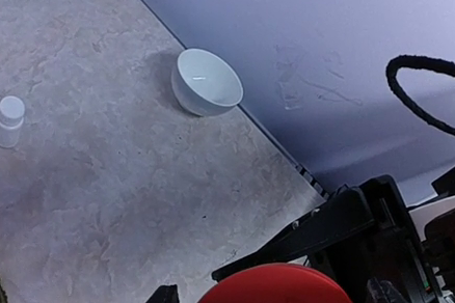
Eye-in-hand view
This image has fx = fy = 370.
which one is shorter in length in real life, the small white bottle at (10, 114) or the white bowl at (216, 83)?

The small white bottle

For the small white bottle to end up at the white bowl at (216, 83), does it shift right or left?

Right

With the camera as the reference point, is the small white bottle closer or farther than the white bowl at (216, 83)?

Closer

